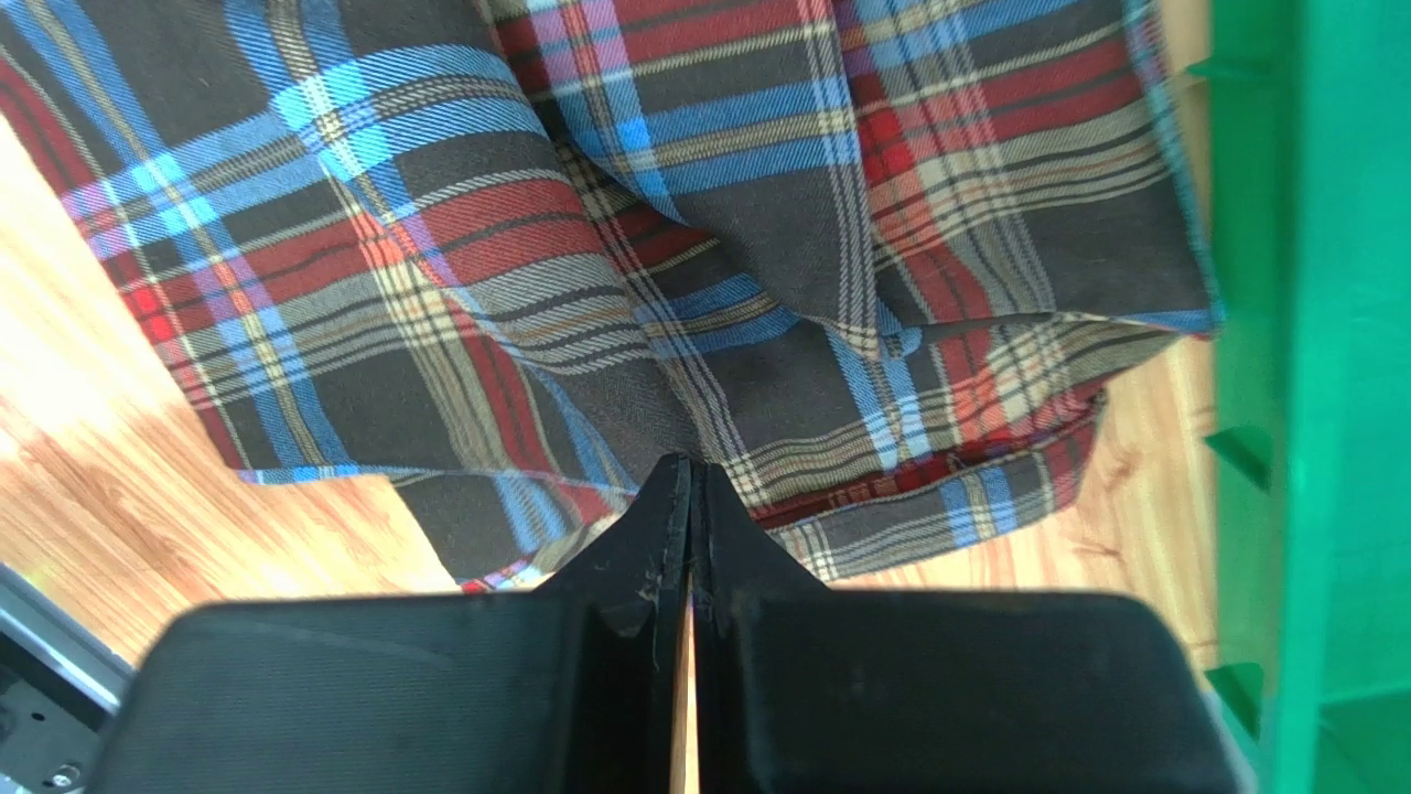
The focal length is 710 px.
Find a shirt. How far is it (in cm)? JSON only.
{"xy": [663, 216], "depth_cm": 20.6}
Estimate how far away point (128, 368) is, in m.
0.26
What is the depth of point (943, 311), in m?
0.21
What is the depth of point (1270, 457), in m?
0.21
